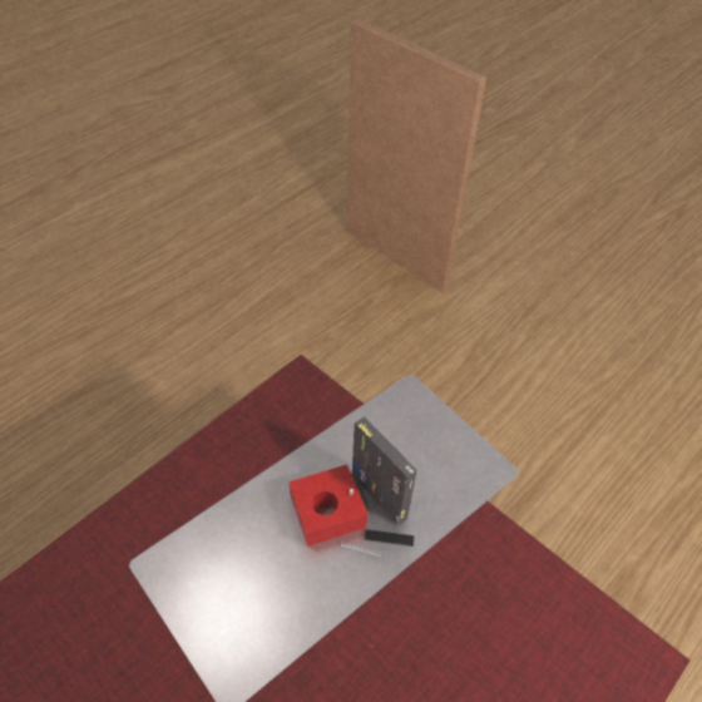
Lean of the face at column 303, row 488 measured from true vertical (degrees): 90°
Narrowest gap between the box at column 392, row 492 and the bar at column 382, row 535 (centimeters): 1.5 cm
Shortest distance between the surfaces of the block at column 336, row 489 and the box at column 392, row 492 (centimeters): 1.0 cm
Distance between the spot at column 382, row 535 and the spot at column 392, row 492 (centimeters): 9.1 cm
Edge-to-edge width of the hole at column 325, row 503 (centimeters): 4.4 cm
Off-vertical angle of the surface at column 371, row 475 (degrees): 0°
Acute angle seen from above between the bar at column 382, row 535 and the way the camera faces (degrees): 84°
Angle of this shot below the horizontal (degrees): 50°
